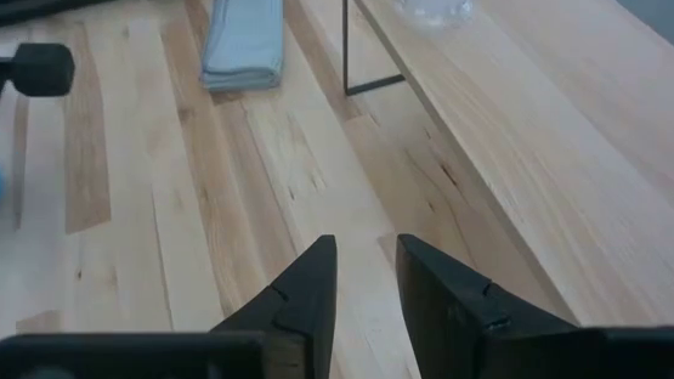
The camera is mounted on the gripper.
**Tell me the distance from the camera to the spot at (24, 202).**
41.1 cm

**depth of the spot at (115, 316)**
34.6 cm

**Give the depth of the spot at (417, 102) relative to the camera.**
47.4 cm

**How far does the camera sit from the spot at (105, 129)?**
46.3 cm

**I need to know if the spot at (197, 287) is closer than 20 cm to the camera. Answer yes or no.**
No

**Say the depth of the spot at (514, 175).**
24.2 cm

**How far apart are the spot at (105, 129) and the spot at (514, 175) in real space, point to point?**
44.9 cm

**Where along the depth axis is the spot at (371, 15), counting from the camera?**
33.4 cm

